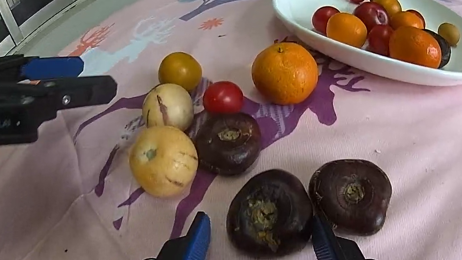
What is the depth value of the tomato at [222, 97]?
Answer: 0.163m.
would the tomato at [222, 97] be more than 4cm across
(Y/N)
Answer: N.
